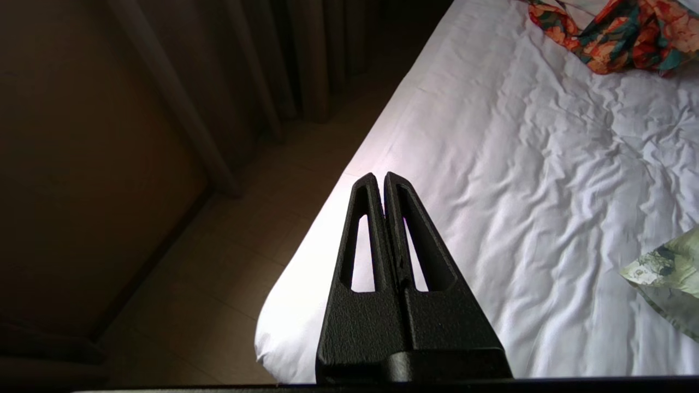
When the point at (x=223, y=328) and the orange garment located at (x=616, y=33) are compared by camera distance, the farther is the point at (x=223, y=328).
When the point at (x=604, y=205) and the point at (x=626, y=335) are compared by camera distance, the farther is the point at (x=604, y=205).
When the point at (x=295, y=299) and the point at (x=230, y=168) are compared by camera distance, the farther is the point at (x=230, y=168).
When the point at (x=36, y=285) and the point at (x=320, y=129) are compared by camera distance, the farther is the point at (x=320, y=129).
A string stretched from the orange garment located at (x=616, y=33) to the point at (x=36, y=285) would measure 152.4 cm.
